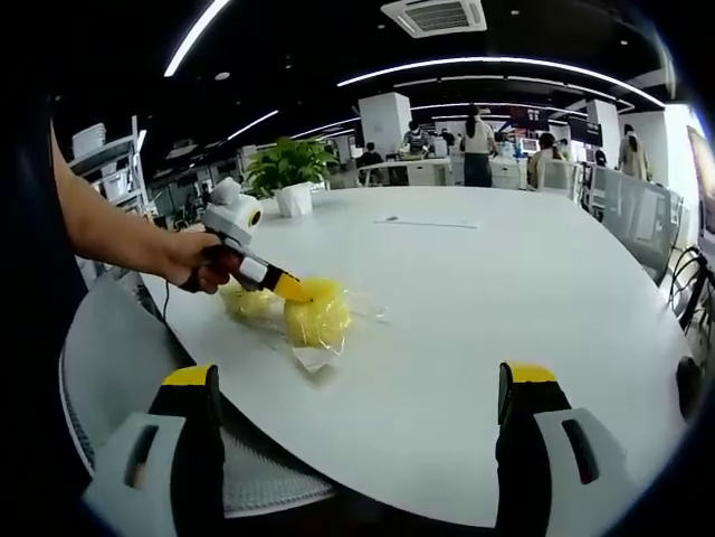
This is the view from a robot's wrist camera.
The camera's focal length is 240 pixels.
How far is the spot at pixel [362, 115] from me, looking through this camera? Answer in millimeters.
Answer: ~4779 millimeters
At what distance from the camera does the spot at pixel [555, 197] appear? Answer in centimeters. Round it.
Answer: ~80 centimeters
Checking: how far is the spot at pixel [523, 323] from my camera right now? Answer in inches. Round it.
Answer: ~9 inches
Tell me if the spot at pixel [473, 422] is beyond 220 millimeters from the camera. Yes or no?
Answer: no
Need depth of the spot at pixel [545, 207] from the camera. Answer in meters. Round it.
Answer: ~0.66 meters
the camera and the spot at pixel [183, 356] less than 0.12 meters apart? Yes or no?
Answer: no
